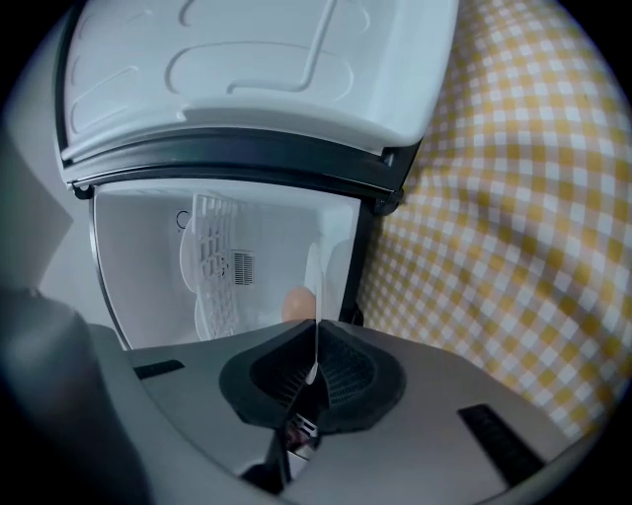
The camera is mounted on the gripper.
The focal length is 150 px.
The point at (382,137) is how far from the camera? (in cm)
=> 6.3 cm.
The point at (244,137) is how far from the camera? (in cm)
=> 8.5 cm.
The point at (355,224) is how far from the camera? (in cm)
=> 18.5 cm.
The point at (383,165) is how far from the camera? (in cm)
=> 11.5 cm.
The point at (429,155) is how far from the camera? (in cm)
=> 12.1 cm.
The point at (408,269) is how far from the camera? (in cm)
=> 15.7 cm.
